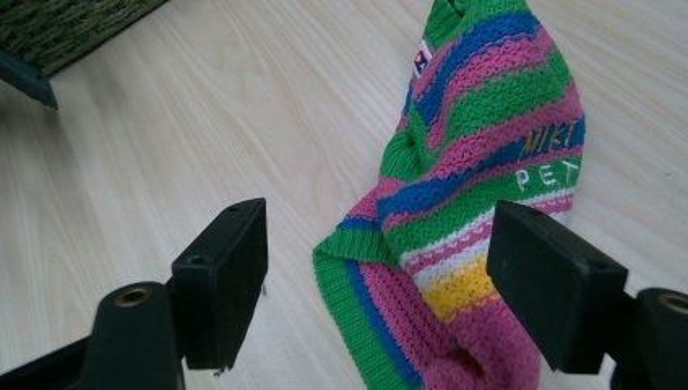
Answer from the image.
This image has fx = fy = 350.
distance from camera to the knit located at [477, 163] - 148 mm
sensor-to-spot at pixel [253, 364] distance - 185 mm
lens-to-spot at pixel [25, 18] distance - 269 mm
